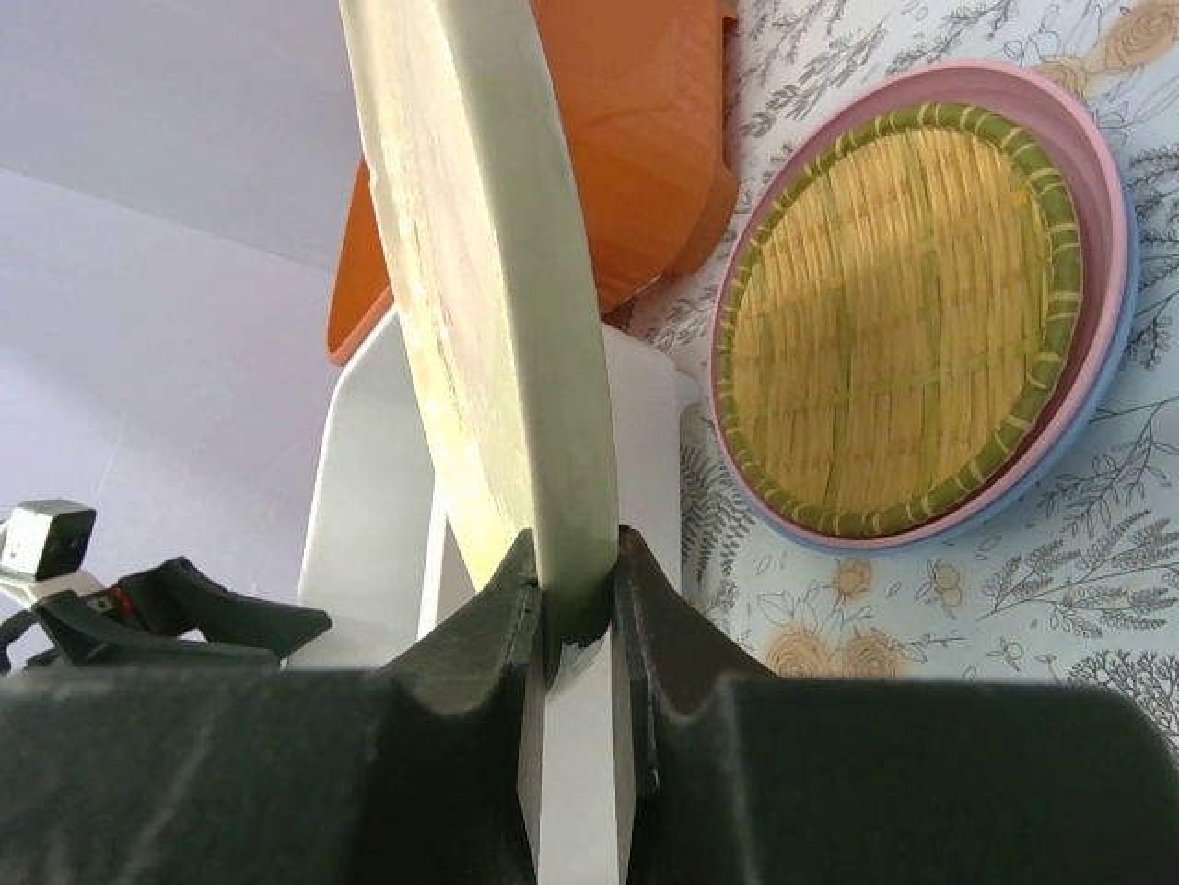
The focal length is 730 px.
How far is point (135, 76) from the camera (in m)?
0.69
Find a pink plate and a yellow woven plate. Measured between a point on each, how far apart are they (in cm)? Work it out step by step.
Pink plate: pixel (1008, 91), depth: about 25.7 cm
Yellow woven plate: pixel (898, 308), depth: about 30.2 cm
Offset across the image: about 7.3 cm
Depth offset = 30.2 - 25.7 = 4.5 cm
Distance = sqrt(offset across the image^2 + depth offset^2) = sqrt(7.3^2 + 4.5^2) = 8.6 cm
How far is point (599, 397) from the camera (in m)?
0.10
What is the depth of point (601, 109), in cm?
38.4
